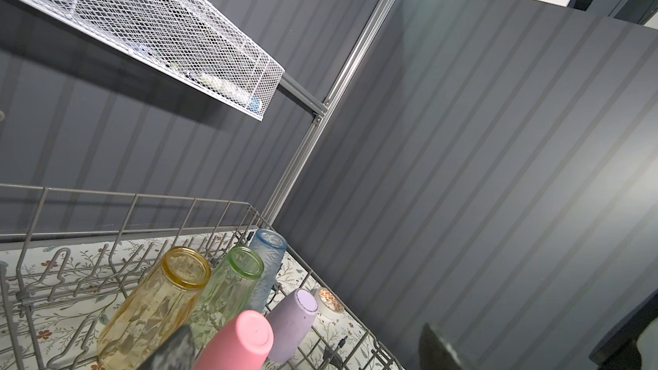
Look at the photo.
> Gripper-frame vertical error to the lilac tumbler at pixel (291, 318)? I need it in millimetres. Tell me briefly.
Shift 293 mm down.
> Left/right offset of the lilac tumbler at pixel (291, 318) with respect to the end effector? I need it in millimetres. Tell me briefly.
Close to 21 mm left.
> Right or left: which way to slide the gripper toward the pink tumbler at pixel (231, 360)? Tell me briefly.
The answer is left.
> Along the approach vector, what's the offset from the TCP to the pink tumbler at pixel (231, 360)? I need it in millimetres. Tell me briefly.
143 mm along the approach axis.
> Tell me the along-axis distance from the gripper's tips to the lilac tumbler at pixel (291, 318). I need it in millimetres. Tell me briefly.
244 mm along the approach axis.
